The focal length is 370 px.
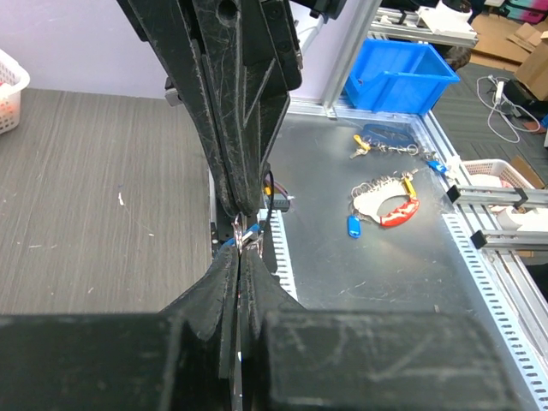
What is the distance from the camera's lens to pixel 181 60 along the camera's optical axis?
0.14m

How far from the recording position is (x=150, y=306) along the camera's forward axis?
20.16 inches

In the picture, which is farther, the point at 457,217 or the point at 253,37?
the point at 457,217

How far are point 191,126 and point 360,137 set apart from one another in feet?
1.26

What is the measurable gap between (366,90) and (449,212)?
1.099 feet

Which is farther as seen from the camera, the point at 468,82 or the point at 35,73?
the point at 468,82

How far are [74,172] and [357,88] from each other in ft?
2.15

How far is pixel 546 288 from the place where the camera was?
0.93 m

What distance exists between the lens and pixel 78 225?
561 mm

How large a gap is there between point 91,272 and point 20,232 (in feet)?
0.43

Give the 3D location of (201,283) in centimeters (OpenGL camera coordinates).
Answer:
(-2.0, -2.2, -10.0)

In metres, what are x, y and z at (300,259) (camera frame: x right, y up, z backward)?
(0.044, -0.089, -0.624)

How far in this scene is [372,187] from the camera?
0.77 meters

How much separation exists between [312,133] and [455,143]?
1.93m

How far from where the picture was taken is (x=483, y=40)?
3670mm

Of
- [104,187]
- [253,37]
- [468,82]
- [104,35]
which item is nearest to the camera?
[253,37]

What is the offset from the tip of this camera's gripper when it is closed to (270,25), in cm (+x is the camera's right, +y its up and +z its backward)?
(1.3, 10.2, -2.3)

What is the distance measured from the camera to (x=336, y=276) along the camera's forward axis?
0.62 meters

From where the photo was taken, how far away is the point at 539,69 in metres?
2.88

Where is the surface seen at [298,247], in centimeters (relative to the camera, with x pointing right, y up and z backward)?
(4.0, -7.1, -63.8)

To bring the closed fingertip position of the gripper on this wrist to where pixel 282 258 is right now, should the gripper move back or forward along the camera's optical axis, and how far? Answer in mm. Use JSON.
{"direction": "forward", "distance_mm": 466}

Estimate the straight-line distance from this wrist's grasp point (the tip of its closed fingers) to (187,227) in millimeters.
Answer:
479

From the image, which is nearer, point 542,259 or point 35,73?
point 35,73

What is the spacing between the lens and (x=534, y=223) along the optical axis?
0.82 metres

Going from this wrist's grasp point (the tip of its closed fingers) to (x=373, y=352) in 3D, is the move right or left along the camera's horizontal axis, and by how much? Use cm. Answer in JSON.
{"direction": "right", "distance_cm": 2.4}

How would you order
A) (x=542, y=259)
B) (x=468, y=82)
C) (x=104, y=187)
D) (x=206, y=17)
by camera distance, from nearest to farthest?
(x=206, y=17) → (x=104, y=187) → (x=542, y=259) → (x=468, y=82)

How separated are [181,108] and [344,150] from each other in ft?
1.21
